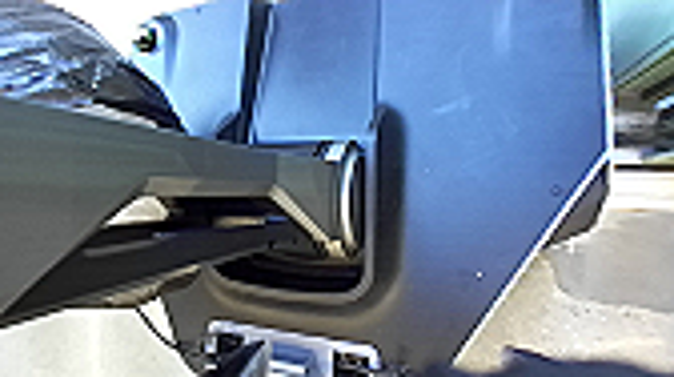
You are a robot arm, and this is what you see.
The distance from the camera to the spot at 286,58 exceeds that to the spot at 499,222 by 15.7 cm.
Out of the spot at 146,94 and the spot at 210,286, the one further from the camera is the spot at 210,286.
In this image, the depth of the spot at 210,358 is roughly 44.1 cm.
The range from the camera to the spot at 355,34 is 48.0 cm.
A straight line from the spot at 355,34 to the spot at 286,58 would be 10.5 cm long.
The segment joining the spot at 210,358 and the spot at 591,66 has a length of 52.9 cm.
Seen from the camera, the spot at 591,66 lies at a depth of 35.2 cm.
